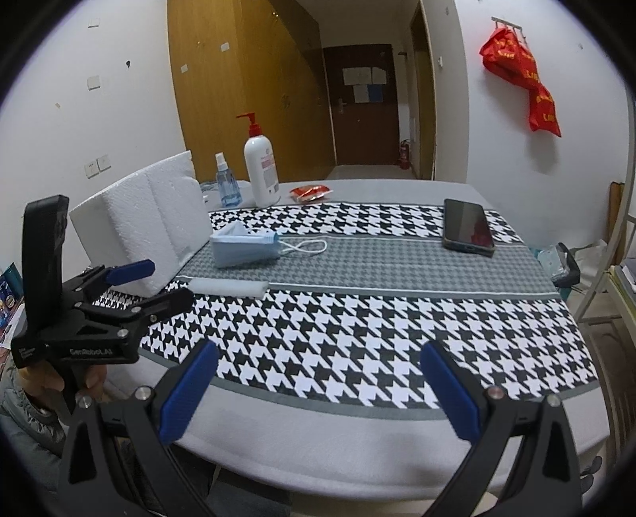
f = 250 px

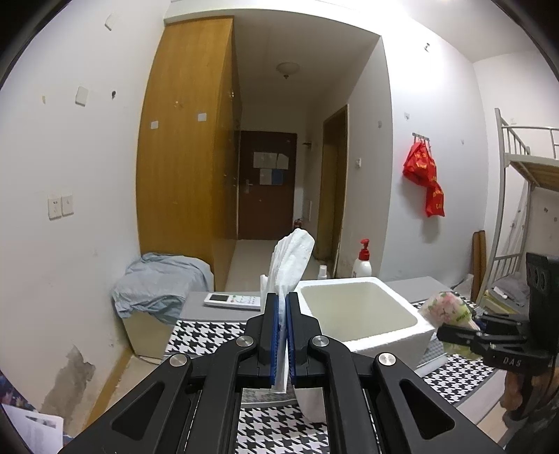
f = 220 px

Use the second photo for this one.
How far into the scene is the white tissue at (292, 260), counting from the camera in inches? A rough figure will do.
6 inches.
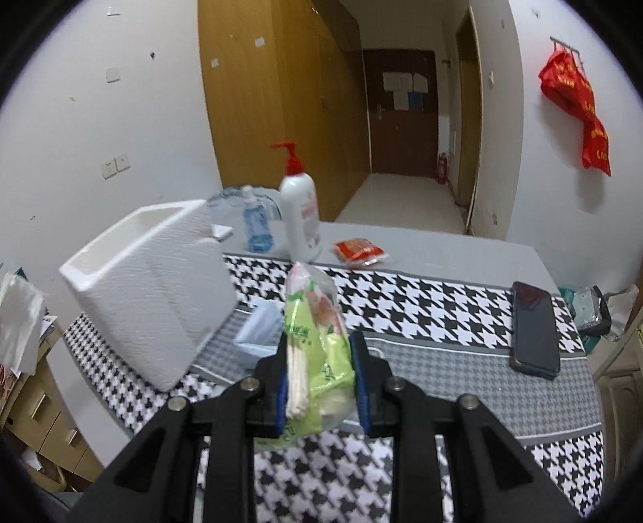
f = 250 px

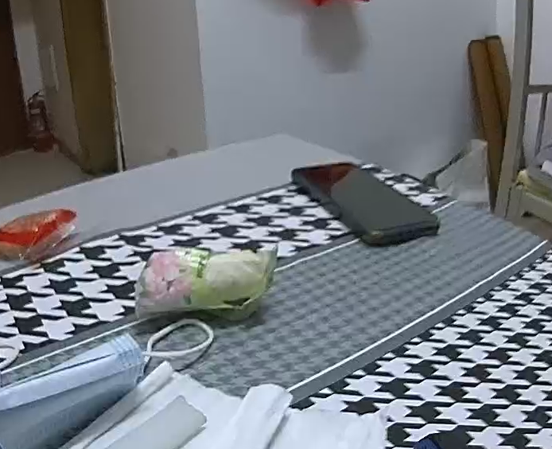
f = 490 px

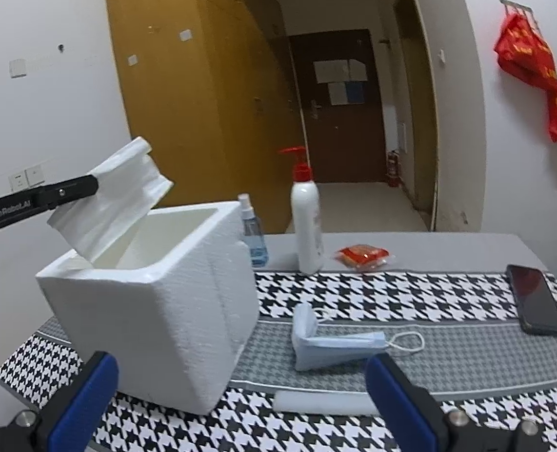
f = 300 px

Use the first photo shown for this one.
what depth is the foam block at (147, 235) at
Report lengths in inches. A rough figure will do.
10 inches.
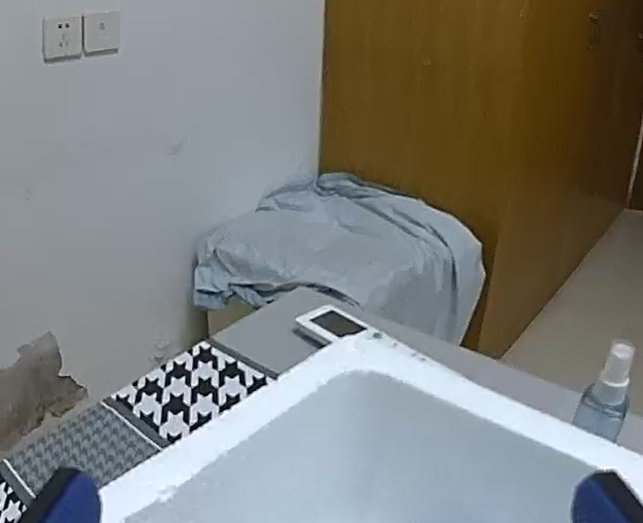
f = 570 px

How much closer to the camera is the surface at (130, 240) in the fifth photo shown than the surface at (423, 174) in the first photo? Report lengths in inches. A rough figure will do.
84 inches.
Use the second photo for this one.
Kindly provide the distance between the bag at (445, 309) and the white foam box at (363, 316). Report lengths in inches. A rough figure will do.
8 inches.
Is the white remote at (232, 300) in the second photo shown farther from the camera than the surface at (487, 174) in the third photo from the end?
No.
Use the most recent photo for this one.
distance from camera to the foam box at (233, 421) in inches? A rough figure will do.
8 inches.
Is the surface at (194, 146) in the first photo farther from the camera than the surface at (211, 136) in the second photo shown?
Yes.
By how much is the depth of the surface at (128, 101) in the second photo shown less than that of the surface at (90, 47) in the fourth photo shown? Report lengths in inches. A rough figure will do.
64 inches.
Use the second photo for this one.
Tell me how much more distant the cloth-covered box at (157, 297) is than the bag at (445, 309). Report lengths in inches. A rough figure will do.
32 inches.
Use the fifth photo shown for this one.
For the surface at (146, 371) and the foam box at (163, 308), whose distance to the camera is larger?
The surface at (146, 371).
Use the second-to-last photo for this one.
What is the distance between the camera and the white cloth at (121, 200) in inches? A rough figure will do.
10 inches.
